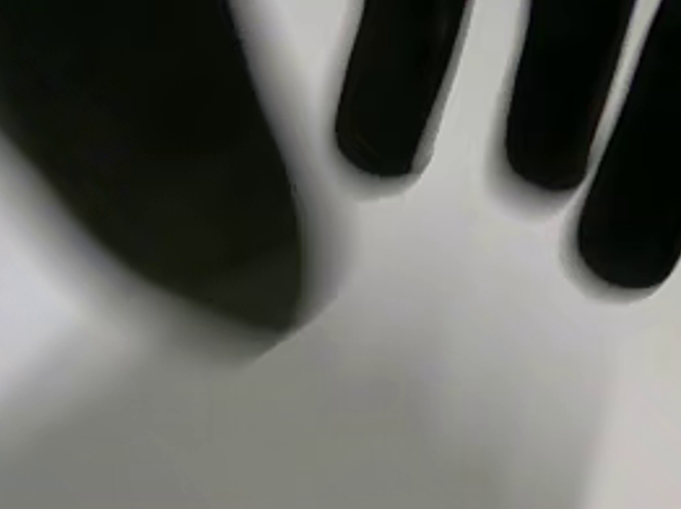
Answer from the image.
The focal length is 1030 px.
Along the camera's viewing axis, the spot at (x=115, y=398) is 7.7 inches out.
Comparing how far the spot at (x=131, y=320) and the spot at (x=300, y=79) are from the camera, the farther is the spot at (x=300, y=79).
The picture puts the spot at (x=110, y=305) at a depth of 8.3 inches.
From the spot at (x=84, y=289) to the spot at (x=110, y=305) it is 0.2 inches.
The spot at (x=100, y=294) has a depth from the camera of 8.3 inches.
